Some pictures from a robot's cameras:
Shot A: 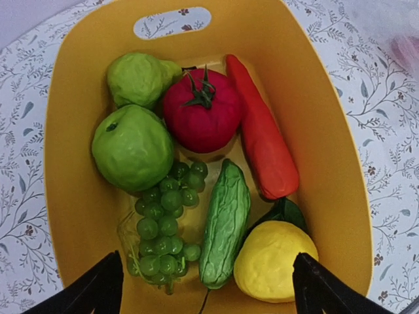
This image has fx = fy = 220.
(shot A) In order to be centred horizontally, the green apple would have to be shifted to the right.
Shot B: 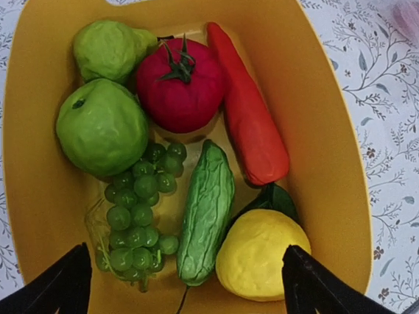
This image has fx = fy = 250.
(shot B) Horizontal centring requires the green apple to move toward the right.
